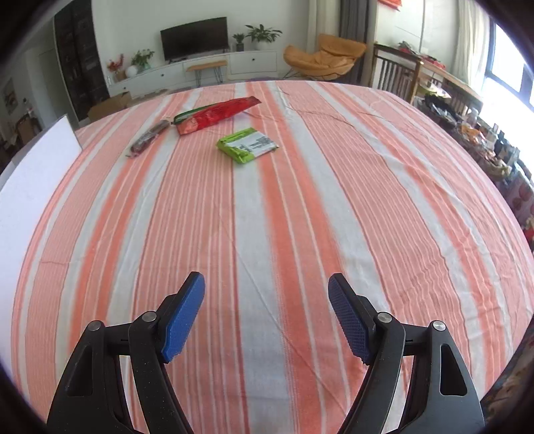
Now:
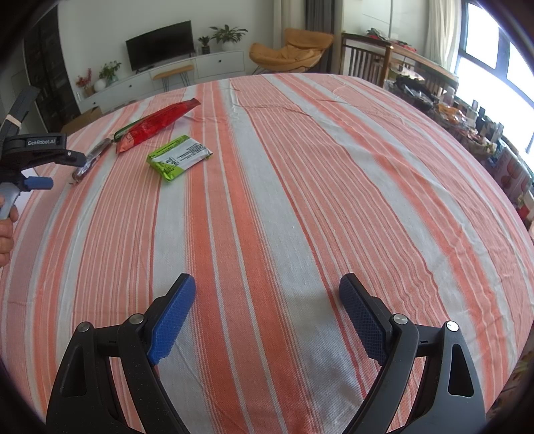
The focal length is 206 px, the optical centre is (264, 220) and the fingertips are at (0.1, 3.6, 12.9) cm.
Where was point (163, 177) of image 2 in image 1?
[235, 160]
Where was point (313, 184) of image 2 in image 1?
[360, 183]
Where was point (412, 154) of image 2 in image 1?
[435, 168]
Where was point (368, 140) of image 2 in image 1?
[400, 152]
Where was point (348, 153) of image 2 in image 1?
[385, 162]
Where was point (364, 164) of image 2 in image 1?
[397, 171]
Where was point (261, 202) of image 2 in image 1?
[324, 191]
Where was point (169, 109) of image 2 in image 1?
[233, 103]
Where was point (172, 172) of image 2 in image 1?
[245, 157]
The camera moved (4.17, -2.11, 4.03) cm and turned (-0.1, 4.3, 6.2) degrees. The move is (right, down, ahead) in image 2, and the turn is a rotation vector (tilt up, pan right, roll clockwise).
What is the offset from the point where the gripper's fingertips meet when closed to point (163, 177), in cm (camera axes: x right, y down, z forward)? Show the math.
In image 1: (235, 160)
Lens distortion: too large to triangulate
Estimated depth ≈ 17.2 cm
Right of the camera ≈ -9.3 cm
Down from the camera ≈ -4.0 cm
From the fingertips = (right, down, depth) - fingertips = (-9.3, -4.0, 17.2) - (0.1, 3.6, 12.9) = (-9.4, -7.6, 4.3) cm
Is that point where the fingertips would close? no
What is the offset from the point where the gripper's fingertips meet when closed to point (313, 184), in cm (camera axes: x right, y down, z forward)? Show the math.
In image 1: (360, 183)
Lens distortion: too large to triangulate
Estimated depth ≈ 16.8 cm
Right of the camera = (x - centre x) · depth / focal length = (313 - 264) · 16.8 / 206 = 4.0 cm
Down from the camera = (y - centre y) · depth / focal length = (184 - 220) · 16.8 / 206 = -2.9 cm
From the fingertips = (right, down, depth) - fingertips = (4.0, -2.9, 16.8) - (0.1, 3.6, 12.9) = (3.9, -6.5, 3.9) cm
Is that point where the fingertips would close? no
